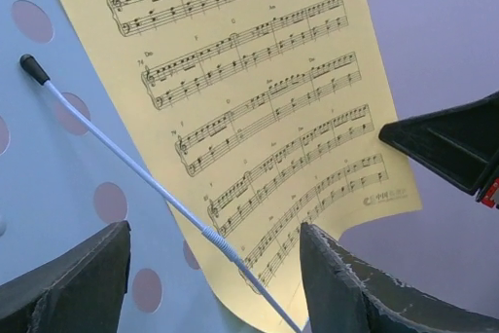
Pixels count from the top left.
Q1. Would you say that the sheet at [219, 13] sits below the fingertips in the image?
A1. No.

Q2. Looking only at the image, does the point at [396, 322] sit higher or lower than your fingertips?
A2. In the image, the point at [396, 322] appears lower than the fingertips.

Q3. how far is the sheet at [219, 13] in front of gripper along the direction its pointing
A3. 15.8 centimetres in the pointing direction.

